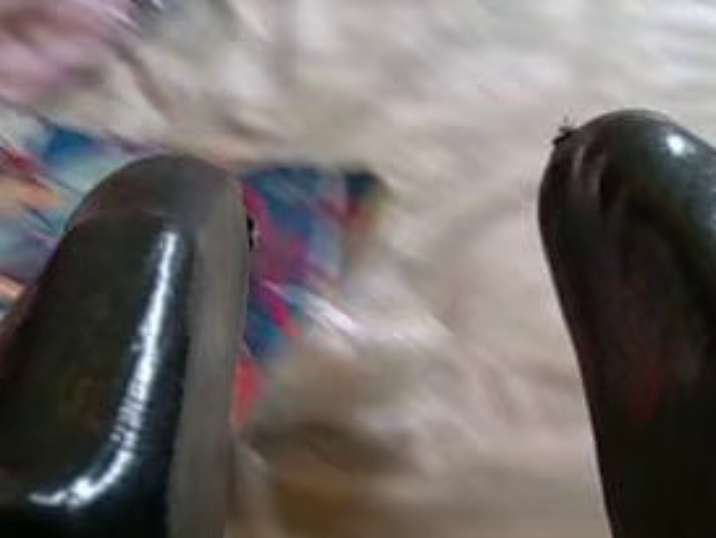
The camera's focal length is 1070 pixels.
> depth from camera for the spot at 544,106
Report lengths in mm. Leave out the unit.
556
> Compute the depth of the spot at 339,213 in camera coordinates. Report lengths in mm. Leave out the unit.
447
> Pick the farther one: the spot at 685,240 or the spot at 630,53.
spot at 630,53
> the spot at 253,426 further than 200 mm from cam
Yes.
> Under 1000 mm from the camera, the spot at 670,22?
Yes.
